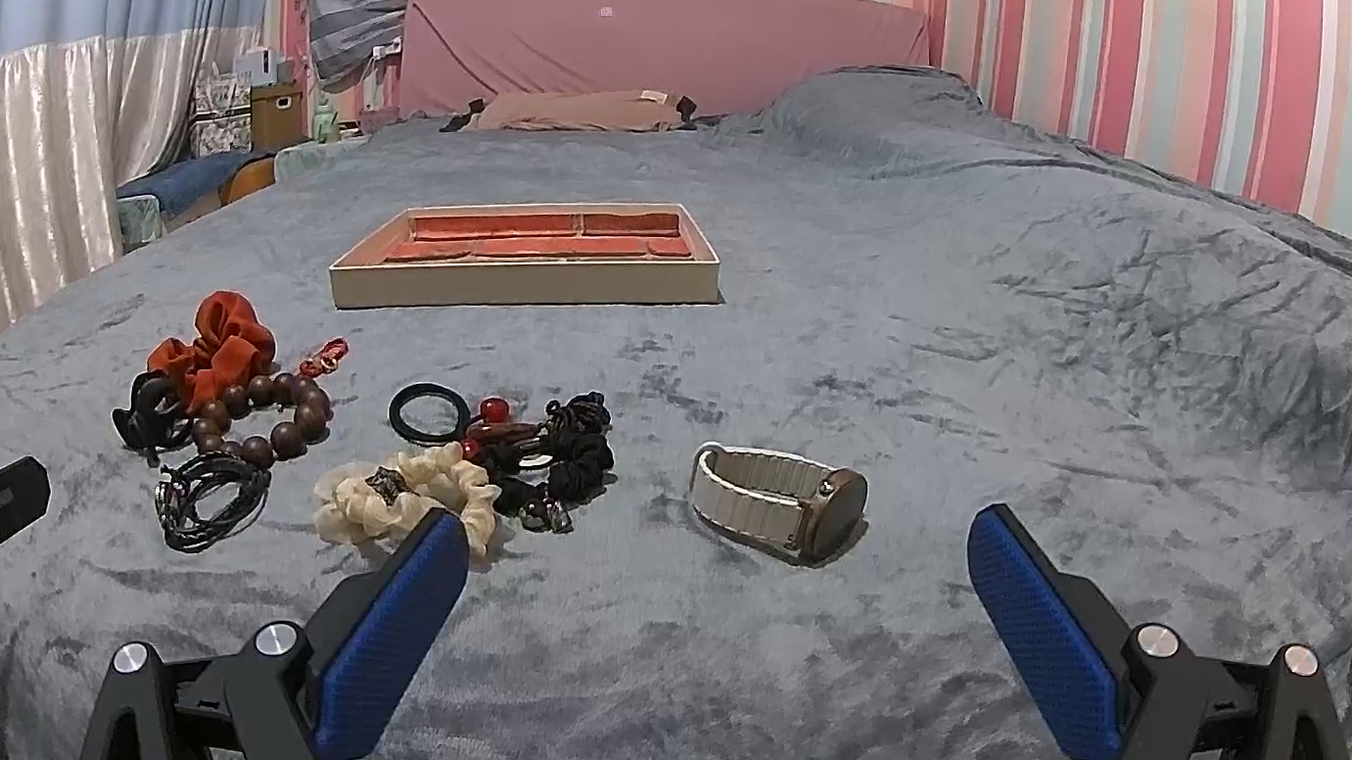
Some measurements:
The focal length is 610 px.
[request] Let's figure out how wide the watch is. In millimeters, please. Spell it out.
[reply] seventy-eight millimetres
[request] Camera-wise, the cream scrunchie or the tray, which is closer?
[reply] the cream scrunchie
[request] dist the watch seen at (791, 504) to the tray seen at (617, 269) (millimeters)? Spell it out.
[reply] two hundred eighty-two millimetres
